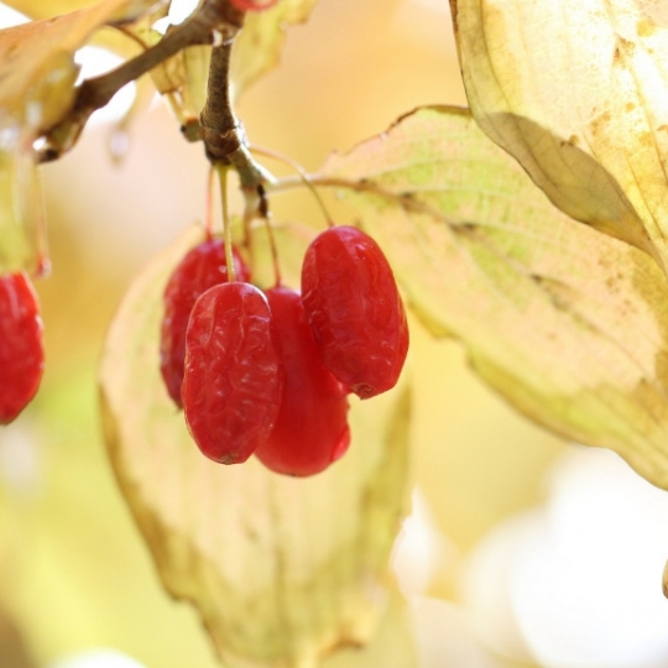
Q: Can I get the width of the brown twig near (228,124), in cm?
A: about 0.3cm
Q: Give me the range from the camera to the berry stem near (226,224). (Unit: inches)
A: about 5.1in
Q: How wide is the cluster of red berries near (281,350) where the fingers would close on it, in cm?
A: about 2.0cm
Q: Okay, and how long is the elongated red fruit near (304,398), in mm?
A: about 15mm
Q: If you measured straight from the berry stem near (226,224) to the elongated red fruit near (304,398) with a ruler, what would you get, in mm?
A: about 16mm
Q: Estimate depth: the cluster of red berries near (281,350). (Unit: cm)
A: about 13.0cm
